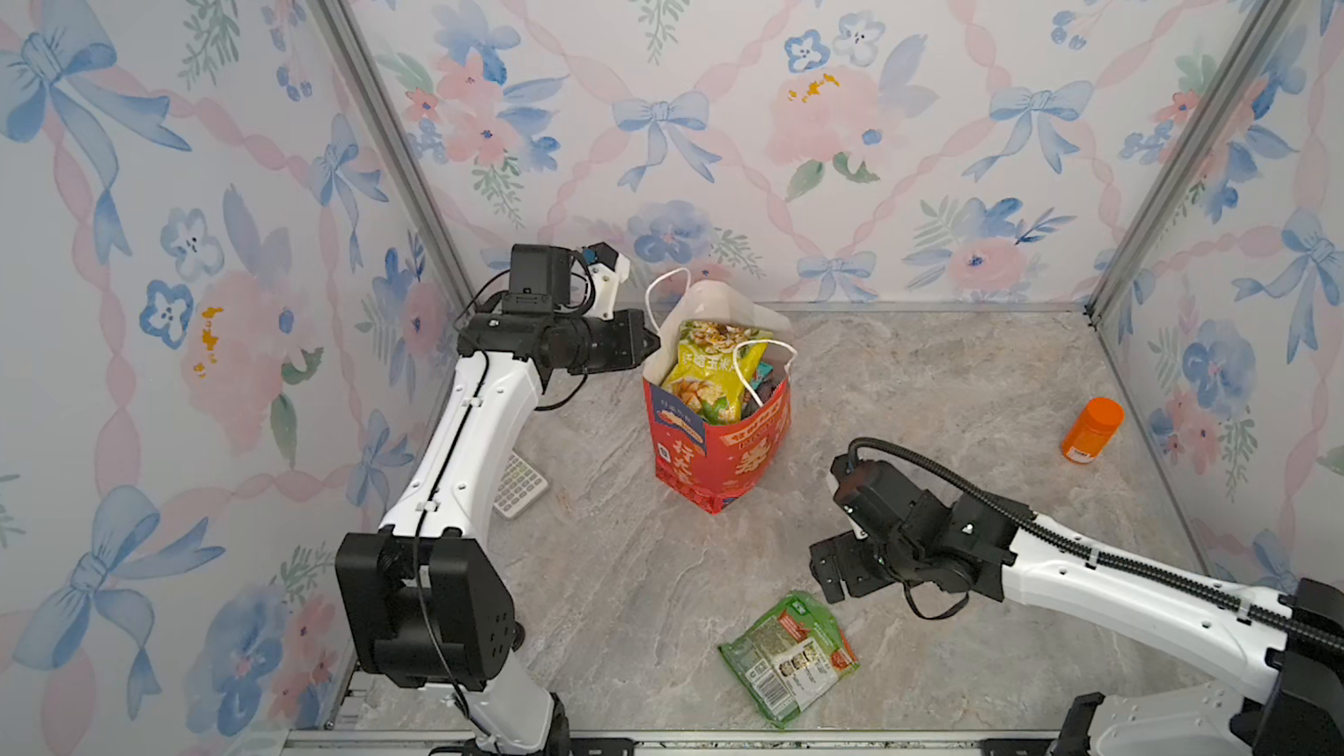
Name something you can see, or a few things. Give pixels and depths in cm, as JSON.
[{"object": "green snack bag barcode", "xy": [794, 654], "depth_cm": 82.9}, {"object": "white scientific calculator", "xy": [522, 485], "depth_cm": 97.9}]
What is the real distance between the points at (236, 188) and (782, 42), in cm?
67.7
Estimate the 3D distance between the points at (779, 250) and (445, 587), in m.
0.864
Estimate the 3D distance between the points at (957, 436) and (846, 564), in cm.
43.7
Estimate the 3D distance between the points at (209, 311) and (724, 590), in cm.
65.9
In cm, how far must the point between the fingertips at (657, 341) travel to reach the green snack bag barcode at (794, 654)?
43.1
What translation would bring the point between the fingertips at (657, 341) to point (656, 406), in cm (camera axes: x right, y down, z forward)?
-0.1, 8.2, -0.2
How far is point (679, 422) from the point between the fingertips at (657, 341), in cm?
10.6
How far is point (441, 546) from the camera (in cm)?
44.3
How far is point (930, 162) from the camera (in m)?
1.047
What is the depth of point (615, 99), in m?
0.960
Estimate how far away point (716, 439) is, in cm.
80.4
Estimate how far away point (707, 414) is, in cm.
82.9
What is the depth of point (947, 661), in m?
0.839
